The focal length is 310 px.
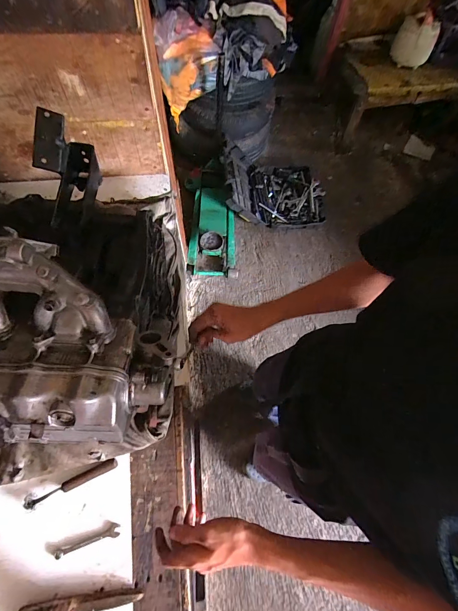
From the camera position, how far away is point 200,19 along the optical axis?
124.7 cm

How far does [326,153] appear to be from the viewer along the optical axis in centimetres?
185.4

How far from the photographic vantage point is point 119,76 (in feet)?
2.20

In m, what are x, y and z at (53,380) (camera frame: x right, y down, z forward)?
(-0.231, 0.099, 0.408)

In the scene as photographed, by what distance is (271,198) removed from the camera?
1.72m

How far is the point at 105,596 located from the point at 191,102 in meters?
1.71

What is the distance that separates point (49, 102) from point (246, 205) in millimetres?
1016

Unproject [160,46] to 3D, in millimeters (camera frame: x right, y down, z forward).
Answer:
(-275, -1033, 1241)

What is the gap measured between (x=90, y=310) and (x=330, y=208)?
1568mm

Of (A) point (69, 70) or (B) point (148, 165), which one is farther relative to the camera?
(B) point (148, 165)

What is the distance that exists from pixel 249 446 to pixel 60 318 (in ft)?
3.36

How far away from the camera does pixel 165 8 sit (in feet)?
3.92

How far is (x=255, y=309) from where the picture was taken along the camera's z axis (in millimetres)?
522

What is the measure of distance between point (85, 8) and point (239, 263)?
3.657 ft

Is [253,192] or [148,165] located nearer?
[148,165]

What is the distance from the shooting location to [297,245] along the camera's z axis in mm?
1643

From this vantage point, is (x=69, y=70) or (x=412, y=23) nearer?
(x=69, y=70)

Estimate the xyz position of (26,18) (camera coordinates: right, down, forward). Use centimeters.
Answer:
(-37.0, -52.5, 56.8)

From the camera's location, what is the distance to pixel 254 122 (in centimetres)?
159.4

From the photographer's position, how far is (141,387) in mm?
456

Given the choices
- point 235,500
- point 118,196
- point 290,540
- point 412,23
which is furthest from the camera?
point 412,23

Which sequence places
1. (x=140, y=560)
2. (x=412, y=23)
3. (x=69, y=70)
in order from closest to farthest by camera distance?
(x=140, y=560), (x=69, y=70), (x=412, y=23)

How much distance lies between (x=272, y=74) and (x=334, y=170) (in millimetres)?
663
